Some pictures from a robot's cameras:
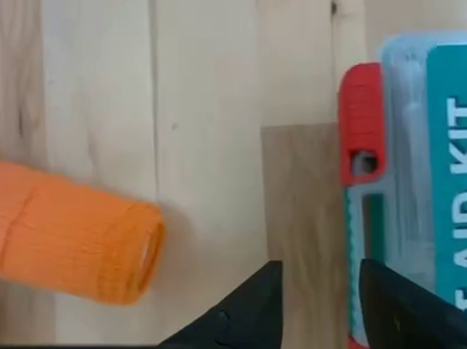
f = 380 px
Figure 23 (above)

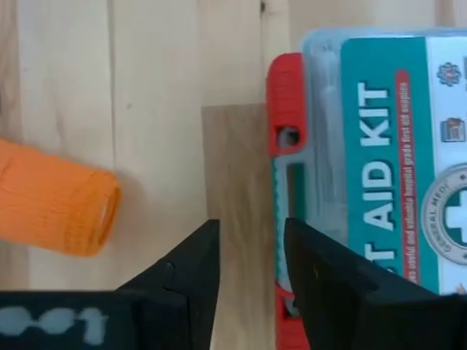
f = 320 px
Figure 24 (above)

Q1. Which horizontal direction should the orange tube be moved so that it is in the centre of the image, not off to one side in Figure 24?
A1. right

